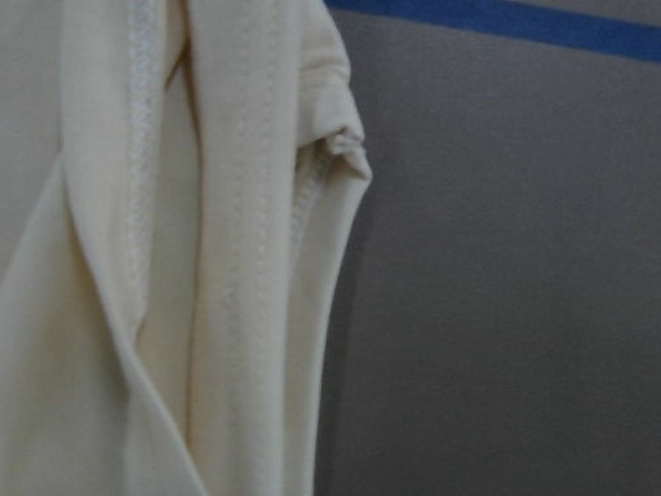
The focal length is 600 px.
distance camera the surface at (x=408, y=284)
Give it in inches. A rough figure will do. 6 in
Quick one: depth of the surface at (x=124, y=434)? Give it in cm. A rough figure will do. 14 cm
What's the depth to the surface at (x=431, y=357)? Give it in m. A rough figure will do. 0.16 m
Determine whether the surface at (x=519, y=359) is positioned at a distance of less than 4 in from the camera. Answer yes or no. no
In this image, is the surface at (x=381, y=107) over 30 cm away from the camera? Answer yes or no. no
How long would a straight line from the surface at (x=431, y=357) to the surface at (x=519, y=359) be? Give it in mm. 23 mm
